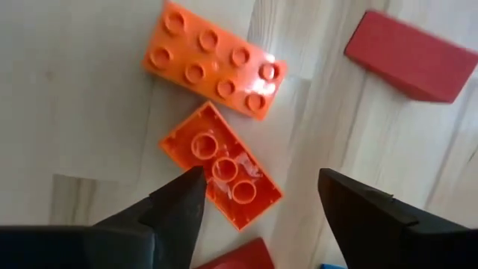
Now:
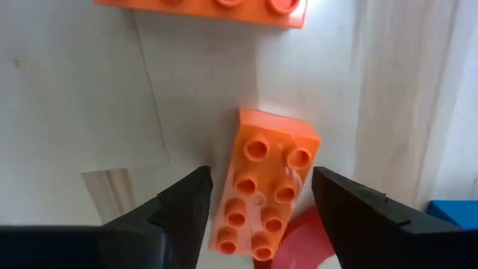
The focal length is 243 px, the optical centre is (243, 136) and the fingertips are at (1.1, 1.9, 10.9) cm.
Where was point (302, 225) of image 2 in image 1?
[225, 262]
